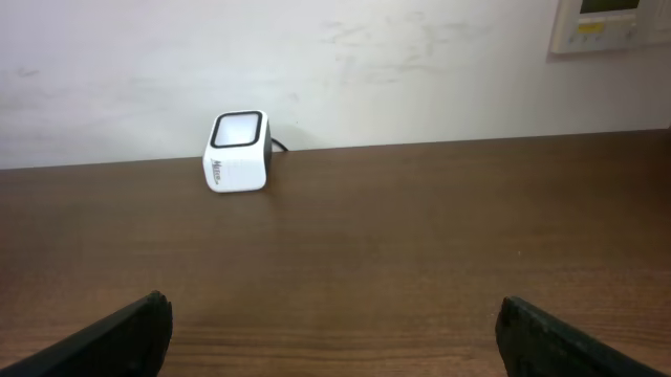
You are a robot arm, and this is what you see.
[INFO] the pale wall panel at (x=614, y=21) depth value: 52 centimeters
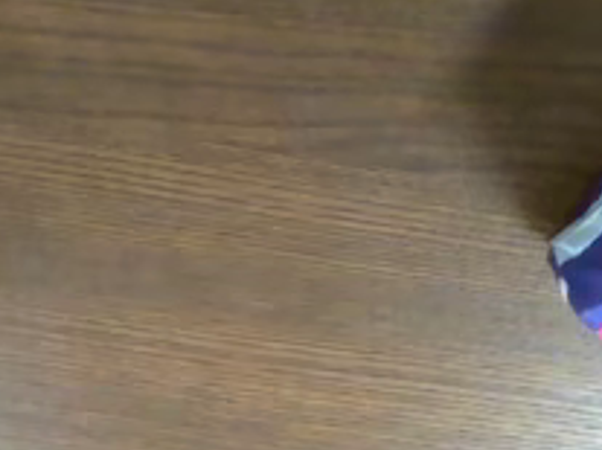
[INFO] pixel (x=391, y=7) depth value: 25 centimeters
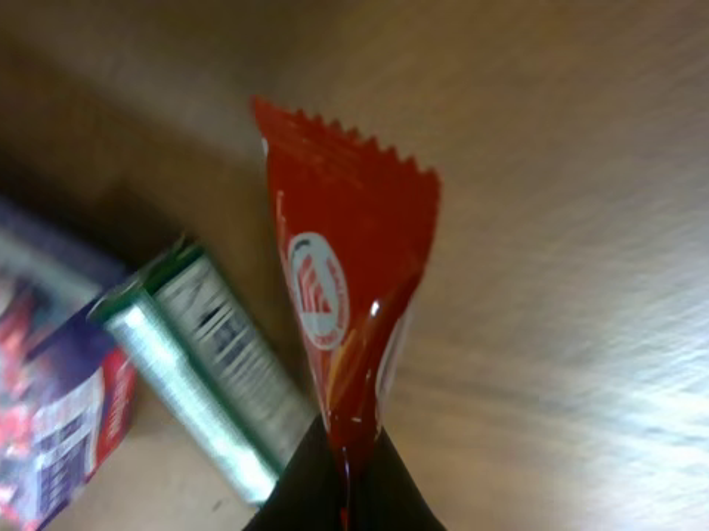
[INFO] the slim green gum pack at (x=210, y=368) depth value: 15 centimeters
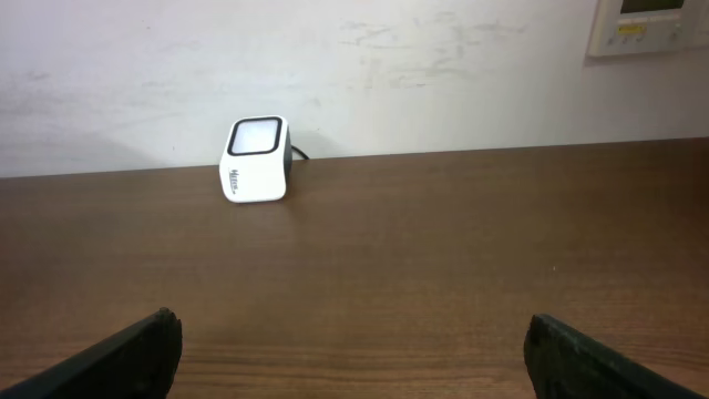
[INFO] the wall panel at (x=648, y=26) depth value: 52 centimeters
